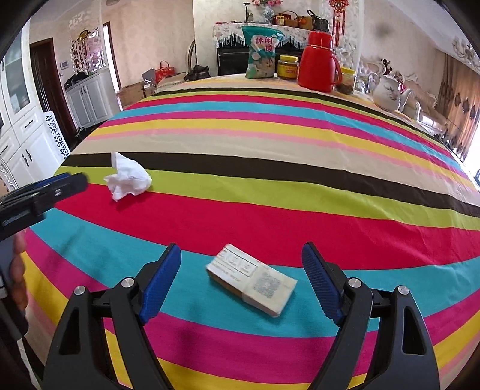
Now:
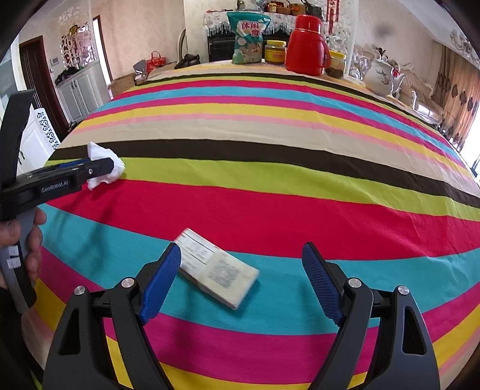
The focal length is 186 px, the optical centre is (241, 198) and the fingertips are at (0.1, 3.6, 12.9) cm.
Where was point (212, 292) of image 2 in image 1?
[256, 302]
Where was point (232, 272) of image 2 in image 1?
[274, 283]
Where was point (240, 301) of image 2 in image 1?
[280, 308]
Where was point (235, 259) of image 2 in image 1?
[276, 272]
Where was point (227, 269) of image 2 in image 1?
[270, 281]
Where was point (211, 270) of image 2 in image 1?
[256, 282]
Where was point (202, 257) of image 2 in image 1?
[246, 271]
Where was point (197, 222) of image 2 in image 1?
[231, 237]
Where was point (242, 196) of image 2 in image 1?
[274, 213]
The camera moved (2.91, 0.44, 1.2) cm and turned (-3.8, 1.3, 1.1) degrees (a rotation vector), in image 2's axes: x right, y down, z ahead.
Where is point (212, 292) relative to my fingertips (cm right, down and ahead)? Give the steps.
Match in image 1: (256, 302)
Lens distortion: too large to triangulate
Estimated depth ~ 11.4 cm
Right of the camera ~ -2.0 cm
Down from the camera ~ 6.4 cm
From the fingertips = (right, down, depth) - fingertips = (-2.0, 6.4, 11.4) - (0.1, 3.6, 12.9) = (-2.1, 2.8, -1.5) cm
Would the fingertips close on that exact spot? no
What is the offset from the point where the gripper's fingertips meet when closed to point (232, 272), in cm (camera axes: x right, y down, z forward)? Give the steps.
Match in image 1: (274, 283)
Lens distortion: too large to triangulate
Estimated depth ~ 12.1 cm
Right of the camera ~ -0.6 cm
Down from the camera ~ 5.1 cm
From the fingertips = (right, down, depth) - fingertips = (-0.6, 5.1, 12.1) - (0.1, 3.6, 12.9) = (-0.7, 1.5, -0.8) cm
Would the fingertips close on that exact spot? maybe
